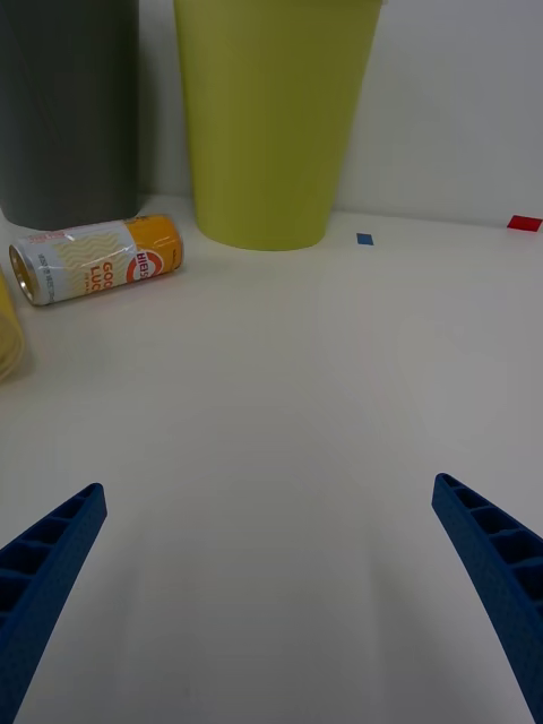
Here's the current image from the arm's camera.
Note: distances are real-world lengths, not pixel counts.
Distance between the spot at pixel (x=143, y=358) and the spot at pixel (x=344, y=295) please
No need to be exact. 8 inches
How far off is the spot at pixel (x=311, y=72) from whoever took this picture? No need to be exact. 15 inches
the depth at the spot at pixel (x=353, y=474)? No need to be exact. 9 inches
The spot at pixel (x=23, y=558) nearer to the lens than the spot at pixel (x=258, y=308)? (yes/no) yes
Find which of the spot at pixel (x=143, y=358) and the spot at pixel (x=344, y=295) lies farther from the camera. the spot at pixel (x=344, y=295)
What is the distance between the camera and the spot at pixel (x=386, y=328)? No need to be exact. 15 inches
Between the spot at pixel (x=23, y=558) and the spot at pixel (x=311, y=72), what's the distance? No need to be exact. 16 inches
